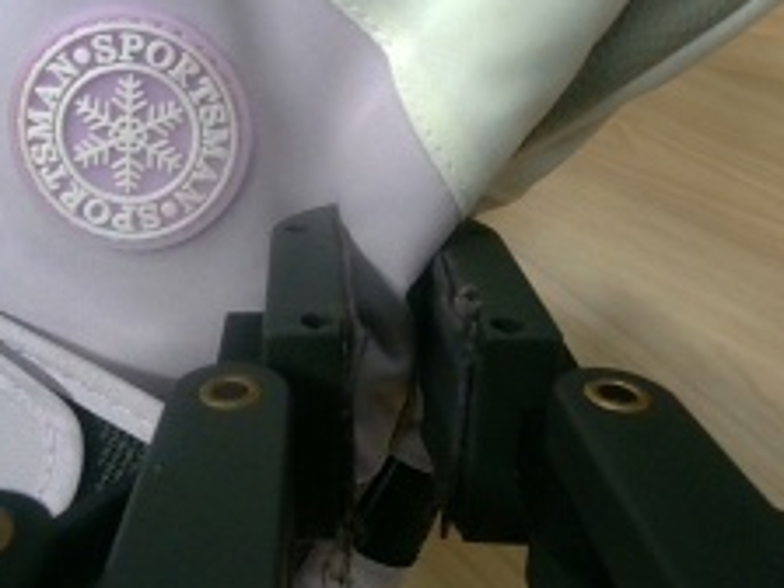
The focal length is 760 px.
<question>Is the snowflake badge seen at (131, 131) more than 2.5 in in width? Answer in JSON.</question>
<answer>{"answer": false}</answer>
<question>how far away is the snowflake badge seen at (131, 131) from the camera in this shot
In inches, please. Answer in JSON.</question>
<answer>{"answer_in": 3.8}</answer>
